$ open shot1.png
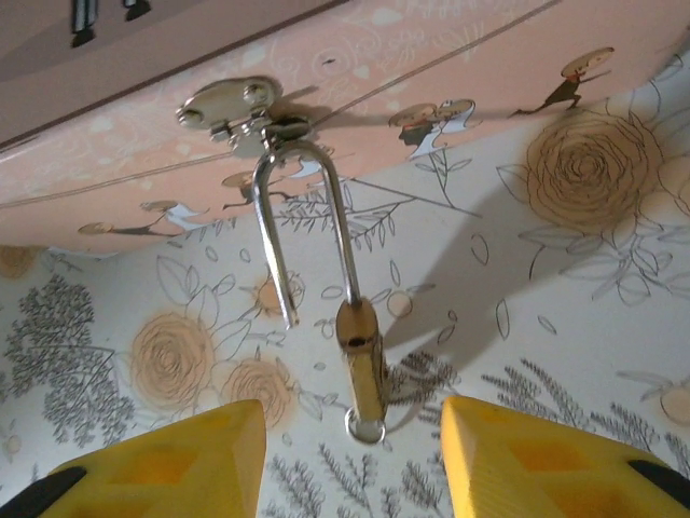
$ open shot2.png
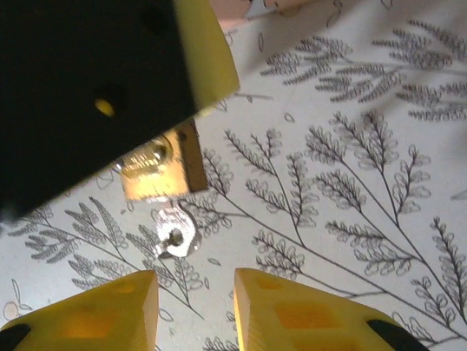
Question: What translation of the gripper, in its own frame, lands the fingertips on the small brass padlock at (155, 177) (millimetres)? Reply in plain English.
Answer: 11 mm to the left, 28 mm up and 12 mm forward from the fingertips.

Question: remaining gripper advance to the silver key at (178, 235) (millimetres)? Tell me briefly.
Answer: Estimated 38 mm.

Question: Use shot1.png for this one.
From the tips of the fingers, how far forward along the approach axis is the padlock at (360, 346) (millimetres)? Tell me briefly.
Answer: 25 mm more.

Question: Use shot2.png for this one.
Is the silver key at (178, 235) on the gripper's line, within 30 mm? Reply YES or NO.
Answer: YES

